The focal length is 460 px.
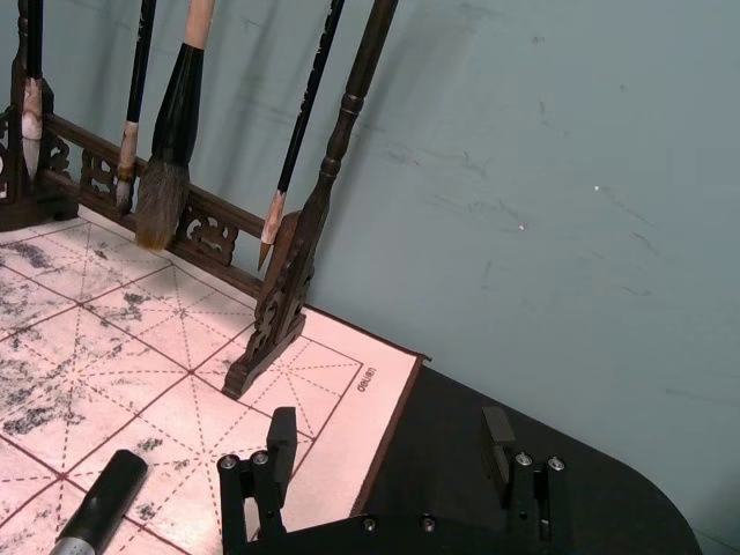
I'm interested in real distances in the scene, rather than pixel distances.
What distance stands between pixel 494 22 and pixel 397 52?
0.07 m

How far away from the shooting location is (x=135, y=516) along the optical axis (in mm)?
223

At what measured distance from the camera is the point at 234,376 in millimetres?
305

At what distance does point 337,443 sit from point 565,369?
0.22m

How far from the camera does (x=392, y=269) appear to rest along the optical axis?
417mm

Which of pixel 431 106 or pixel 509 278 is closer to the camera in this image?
pixel 431 106

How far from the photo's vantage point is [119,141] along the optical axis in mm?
450

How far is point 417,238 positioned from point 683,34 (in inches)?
9.18

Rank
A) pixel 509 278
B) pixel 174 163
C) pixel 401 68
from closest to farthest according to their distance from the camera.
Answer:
pixel 174 163 → pixel 401 68 → pixel 509 278

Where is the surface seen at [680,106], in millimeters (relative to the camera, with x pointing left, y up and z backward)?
(-219, 120, -316)

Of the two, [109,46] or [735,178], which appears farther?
[109,46]

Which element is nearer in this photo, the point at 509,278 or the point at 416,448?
the point at 416,448

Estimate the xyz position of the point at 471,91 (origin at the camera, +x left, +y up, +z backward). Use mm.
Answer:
(-80, 143, -349)

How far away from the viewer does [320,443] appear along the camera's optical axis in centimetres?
29.9

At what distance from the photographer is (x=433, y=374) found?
1.337ft

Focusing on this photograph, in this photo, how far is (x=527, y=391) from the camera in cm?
42.0

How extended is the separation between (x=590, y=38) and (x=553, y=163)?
0.09 m

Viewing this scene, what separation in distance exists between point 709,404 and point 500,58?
333mm

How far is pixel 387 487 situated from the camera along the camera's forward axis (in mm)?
284

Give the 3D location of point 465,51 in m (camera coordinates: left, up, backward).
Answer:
(-0.074, 0.170, -0.341)

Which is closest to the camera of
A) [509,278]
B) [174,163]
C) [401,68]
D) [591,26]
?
[174,163]

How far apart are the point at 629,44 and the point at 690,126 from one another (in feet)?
0.24

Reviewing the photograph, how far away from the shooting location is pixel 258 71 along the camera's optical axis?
38.7 centimetres
